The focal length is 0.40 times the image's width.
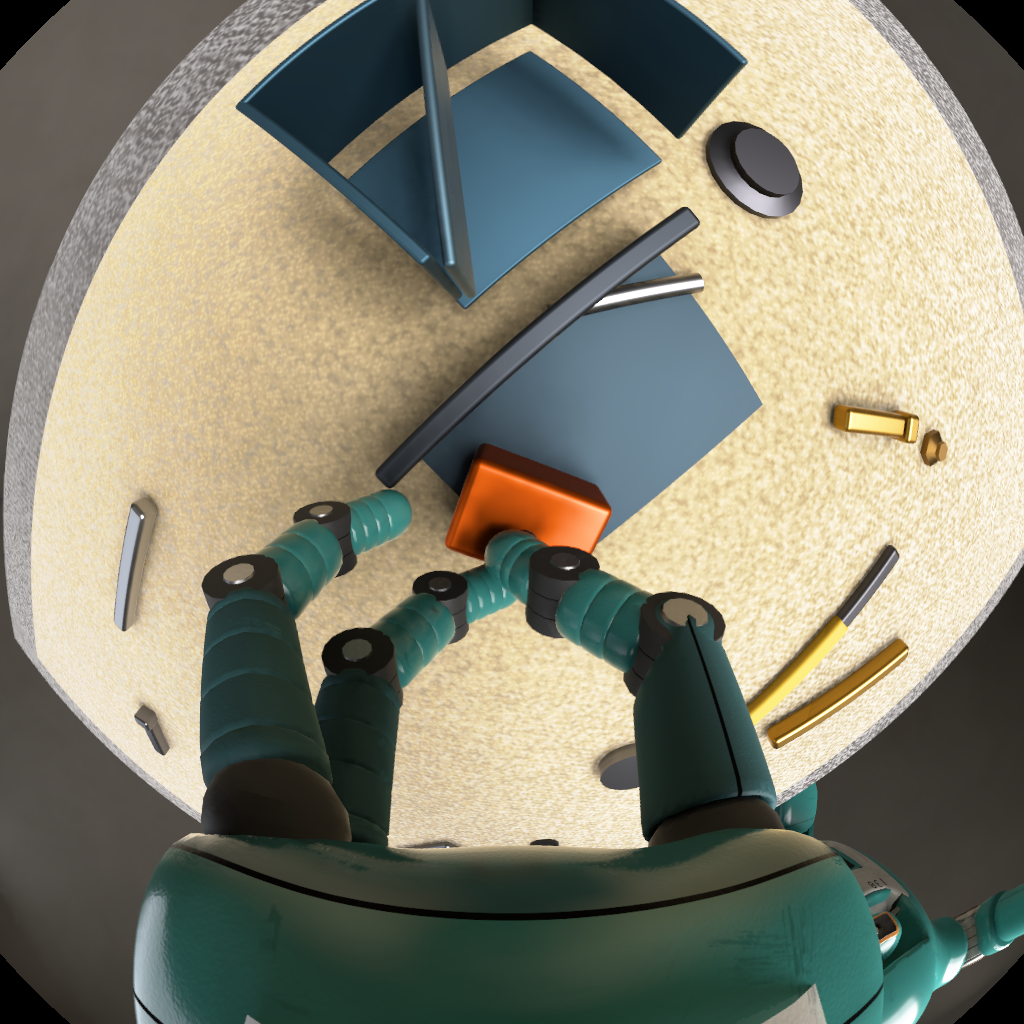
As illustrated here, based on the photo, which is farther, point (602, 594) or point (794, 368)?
point (794, 368)

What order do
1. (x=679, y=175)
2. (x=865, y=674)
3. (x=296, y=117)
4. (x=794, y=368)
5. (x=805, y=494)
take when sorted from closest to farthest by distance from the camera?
(x=296, y=117), (x=679, y=175), (x=794, y=368), (x=805, y=494), (x=865, y=674)

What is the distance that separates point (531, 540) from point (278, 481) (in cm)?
11.8

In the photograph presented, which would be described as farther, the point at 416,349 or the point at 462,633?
the point at 416,349

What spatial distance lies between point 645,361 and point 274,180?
0.174m

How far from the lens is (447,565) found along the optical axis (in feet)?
0.564

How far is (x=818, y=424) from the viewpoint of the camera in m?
0.147

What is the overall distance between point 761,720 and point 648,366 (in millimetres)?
244

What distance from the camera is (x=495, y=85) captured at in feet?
0.311

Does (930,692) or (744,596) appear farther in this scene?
(930,692)

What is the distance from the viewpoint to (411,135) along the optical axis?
0.339ft

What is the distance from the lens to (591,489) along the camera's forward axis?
145 millimetres

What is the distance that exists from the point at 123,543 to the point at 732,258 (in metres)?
0.332

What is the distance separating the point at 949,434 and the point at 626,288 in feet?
0.765

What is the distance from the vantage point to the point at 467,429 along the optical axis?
15.1cm

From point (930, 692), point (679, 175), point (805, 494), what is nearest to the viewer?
point (679, 175)

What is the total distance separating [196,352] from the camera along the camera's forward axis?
0.445ft

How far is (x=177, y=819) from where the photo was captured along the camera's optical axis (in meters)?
0.937

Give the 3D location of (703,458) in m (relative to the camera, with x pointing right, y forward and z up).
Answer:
(0.079, 0.154, 0.022)

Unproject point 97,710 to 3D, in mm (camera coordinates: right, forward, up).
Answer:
(-484, 255, -232)

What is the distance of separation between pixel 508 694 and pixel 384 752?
14.6cm

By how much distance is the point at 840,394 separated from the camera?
141mm

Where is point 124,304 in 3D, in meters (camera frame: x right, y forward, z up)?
(-0.201, 0.122, 0.108)
